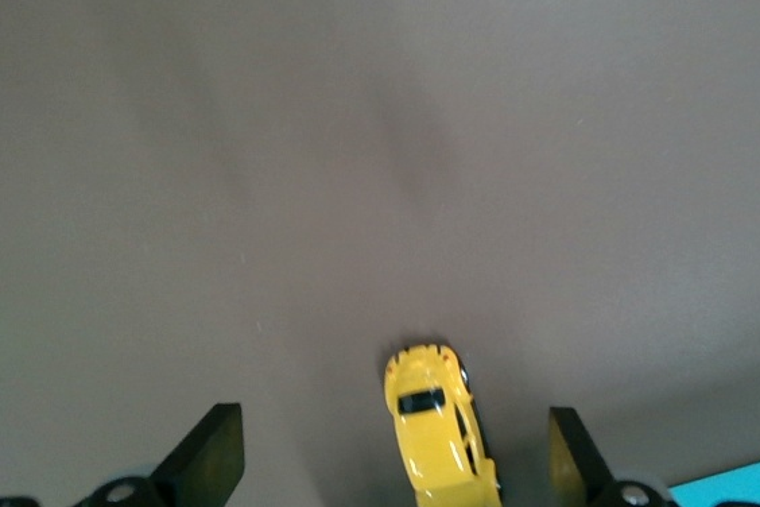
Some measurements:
The approach depth from the fingertips to the yellow beetle car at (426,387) is about 4.4 in.
The side-to-side move that centers the gripper on the yellow beetle car is 0.3 in right.
